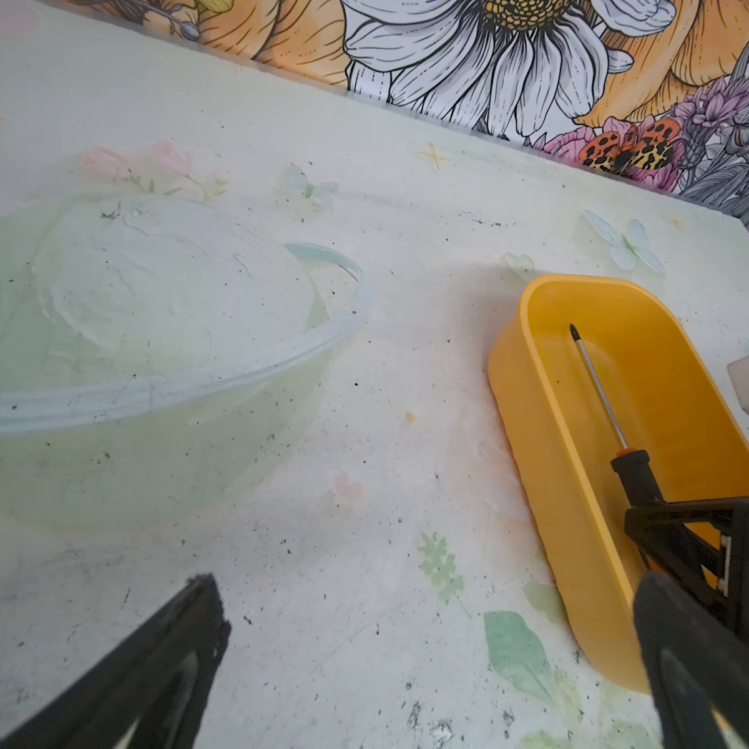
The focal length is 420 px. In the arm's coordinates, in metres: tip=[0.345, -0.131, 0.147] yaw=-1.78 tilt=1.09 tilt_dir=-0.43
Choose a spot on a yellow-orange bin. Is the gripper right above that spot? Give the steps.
Yellow-orange bin: at (547, 454)
Where the gripper would land: (317, 634)
Error right in the image ≈ 0.111 m
Error up in the image ≈ 0.083 m
Image right, in the arm's axes = (cos(yaw), sin(yaw)) = (cos(-1.78), sin(-1.78)) = (-0.208, -0.978)
Image up, in the arm's axes = (-sin(yaw), cos(yaw)) = (0.978, -0.208)
Move = error right × image right + error up × image up = 0.111 × (-0.208, -0.978) + 0.083 × (0.978, -0.208) = (0.058, -0.126) m
Goal = tip + move = (0.345, -0.131) + (0.058, -0.126) = (0.403, -0.257) m
Length of the move = √(0.058² + (-0.126)²) = 0.139 m
Lined up (within 0.02 m)? 0.139 ≥ 0.02, so no
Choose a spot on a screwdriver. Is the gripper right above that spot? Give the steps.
Screwdriver: at (599, 389)
Where the gripper would land: (317, 634)
Error right in the image ≈ 0.201 m
Error up in the image ≈ 0.160 m
Image right, in the arm's axes = (cos(yaw), sin(yaw)) = (cos(-1.78), sin(-1.78)) = (-0.208, -0.978)
Image up, in the arm's axes = (-sin(yaw), cos(yaw)) = (0.978, -0.208)
Move = error right × image right + error up × image up = 0.201 × (-0.208, -0.978) + 0.160 × (0.978, -0.208) = (0.115, -0.230) m
Goal = tip + move = (0.345, -0.131) + (0.115, -0.230) = (0.460, -0.361) m
Length of the move = √(0.115² + (-0.230)²) = 0.257 m
Lined up (within 0.02 m)? 0.257 ≥ 0.02, so no
